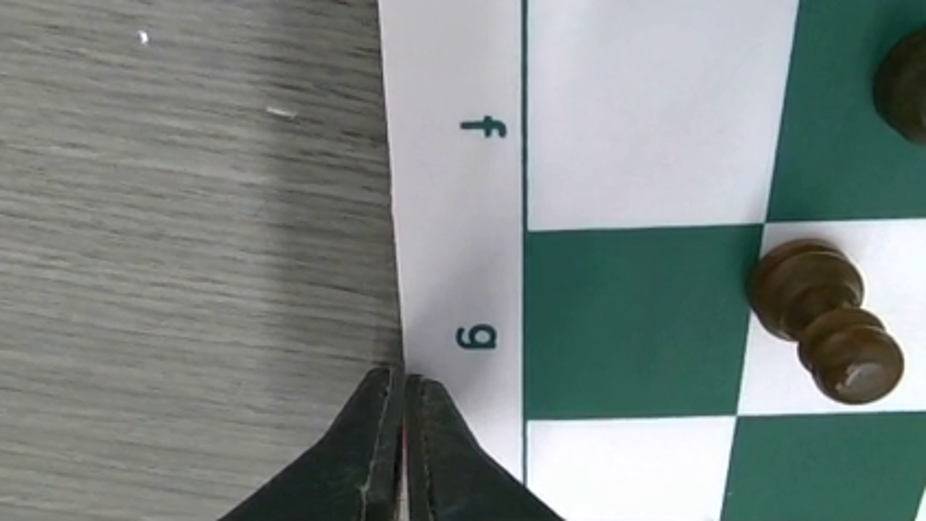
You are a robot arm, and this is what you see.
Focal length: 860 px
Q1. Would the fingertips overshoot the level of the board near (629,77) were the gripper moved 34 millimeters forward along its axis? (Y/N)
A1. Y

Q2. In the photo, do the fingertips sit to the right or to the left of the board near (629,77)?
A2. left

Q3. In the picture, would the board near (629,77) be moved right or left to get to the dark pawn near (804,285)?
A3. right

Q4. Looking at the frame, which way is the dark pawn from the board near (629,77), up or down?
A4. down

